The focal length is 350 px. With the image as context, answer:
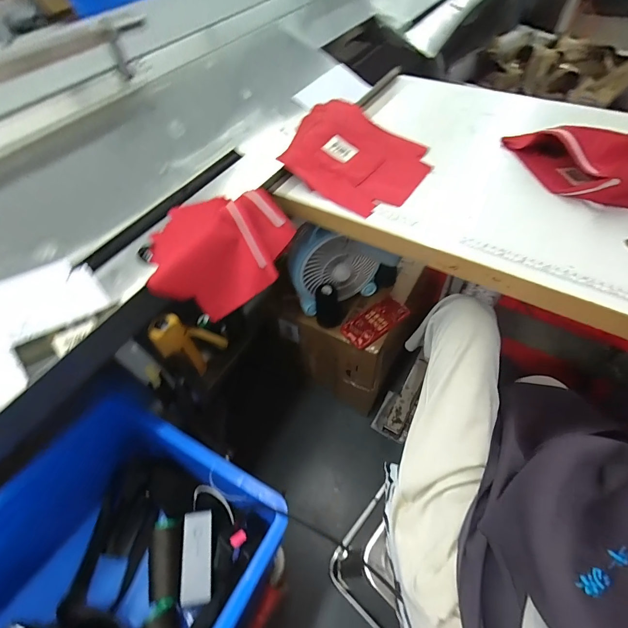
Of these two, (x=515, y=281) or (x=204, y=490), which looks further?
(x=204, y=490)

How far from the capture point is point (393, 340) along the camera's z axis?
0.844 metres

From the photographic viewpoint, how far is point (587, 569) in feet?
0.723

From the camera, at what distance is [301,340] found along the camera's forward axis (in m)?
0.914

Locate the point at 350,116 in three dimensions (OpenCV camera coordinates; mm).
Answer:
(66, -357, 624)

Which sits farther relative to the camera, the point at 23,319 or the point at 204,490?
the point at 204,490

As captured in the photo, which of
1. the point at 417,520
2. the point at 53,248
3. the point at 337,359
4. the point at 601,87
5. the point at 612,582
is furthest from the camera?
the point at 601,87

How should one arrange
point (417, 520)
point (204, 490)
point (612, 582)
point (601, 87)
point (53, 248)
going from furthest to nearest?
point (601, 87) → point (204, 490) → point (53, 248) → point (417, 520) → point (612, 582)

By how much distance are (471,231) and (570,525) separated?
915 millimetres

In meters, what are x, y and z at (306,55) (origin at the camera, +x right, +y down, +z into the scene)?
(-0.020, -0.748, 1.003)

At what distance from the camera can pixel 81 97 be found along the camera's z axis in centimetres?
71.0

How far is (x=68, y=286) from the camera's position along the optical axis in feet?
1.636

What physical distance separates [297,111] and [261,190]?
17.37 inches

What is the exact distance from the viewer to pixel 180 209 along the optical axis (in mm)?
609

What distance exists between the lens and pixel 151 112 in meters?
0.688

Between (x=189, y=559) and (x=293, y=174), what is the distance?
645mm

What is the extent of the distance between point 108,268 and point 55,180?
0.757ft

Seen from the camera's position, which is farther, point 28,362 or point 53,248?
point 53,248

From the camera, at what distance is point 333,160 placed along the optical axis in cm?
58.5

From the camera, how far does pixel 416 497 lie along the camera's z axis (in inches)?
17.37

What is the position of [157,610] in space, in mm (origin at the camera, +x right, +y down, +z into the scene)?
(-236, 448, 523)

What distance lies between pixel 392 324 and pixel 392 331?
0.021 meters

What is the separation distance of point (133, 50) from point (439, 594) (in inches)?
40.61
